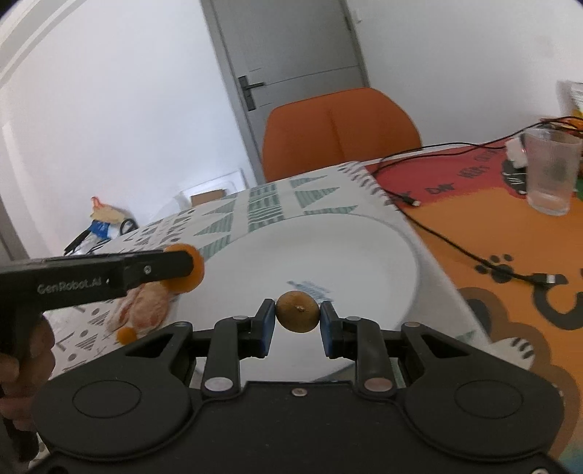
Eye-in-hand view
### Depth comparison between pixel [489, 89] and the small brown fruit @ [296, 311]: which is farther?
Pixel [489, 89].

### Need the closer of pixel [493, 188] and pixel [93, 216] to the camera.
Pixel [493, 188].

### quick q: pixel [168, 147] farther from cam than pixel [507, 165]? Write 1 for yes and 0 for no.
1

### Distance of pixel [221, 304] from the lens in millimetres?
245 mm.

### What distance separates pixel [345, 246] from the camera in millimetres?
268 mm.

